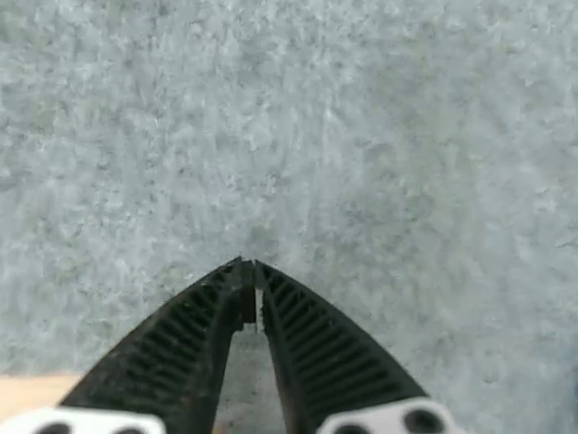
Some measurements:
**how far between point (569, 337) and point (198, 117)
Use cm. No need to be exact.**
Roughly 17 centimeters.

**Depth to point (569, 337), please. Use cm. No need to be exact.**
That's 19 centimeters.

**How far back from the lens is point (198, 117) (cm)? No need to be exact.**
Somewhere near 14 centimeters.

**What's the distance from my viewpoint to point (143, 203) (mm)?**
137 millimeters from the camera.

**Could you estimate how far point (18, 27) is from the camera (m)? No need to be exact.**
0.13 meters, roughly.

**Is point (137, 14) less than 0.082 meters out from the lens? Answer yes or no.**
No.

